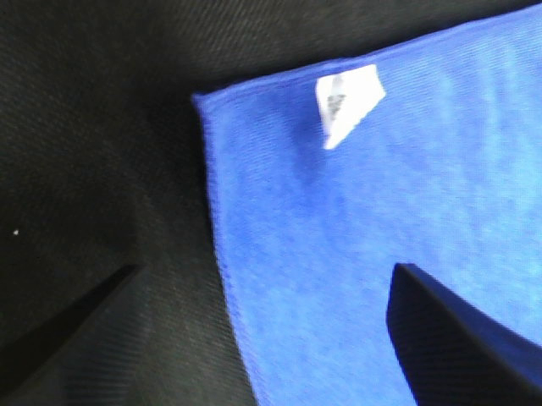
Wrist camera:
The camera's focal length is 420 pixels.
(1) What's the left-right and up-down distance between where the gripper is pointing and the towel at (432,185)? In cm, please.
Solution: 7.5 cm right, then 0.4 cm up.
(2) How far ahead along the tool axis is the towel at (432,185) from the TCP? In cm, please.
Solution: 7.5 cm.
